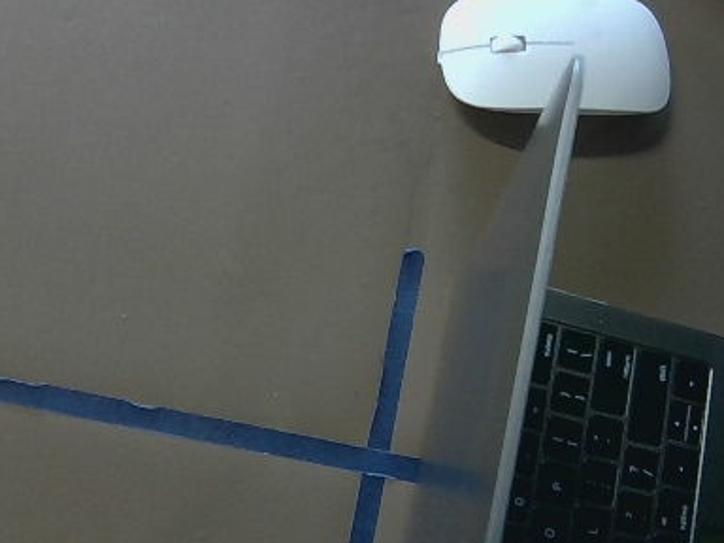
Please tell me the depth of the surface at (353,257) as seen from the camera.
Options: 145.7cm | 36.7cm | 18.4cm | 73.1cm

36.7cm

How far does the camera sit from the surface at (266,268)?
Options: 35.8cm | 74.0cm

35.8cm

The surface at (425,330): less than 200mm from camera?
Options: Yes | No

No

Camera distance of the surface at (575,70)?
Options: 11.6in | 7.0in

7.0in

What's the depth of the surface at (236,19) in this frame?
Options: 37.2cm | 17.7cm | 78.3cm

37.2cm

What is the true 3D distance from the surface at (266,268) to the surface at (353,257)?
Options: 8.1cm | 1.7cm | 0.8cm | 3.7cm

3.7cm

